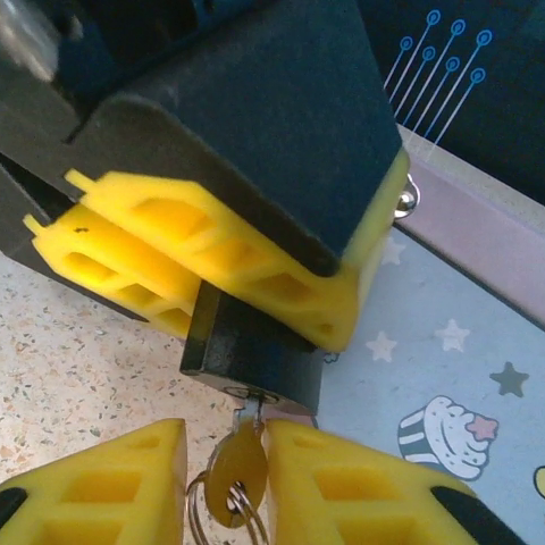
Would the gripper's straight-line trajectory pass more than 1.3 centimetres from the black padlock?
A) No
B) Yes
B) Yes
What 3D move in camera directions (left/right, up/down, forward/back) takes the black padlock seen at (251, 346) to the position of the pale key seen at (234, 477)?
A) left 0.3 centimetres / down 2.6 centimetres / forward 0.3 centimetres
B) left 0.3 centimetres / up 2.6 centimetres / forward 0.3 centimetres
A) left 0.3 centimetres / down 2.6 centimetres / forward 0.3 centimetres
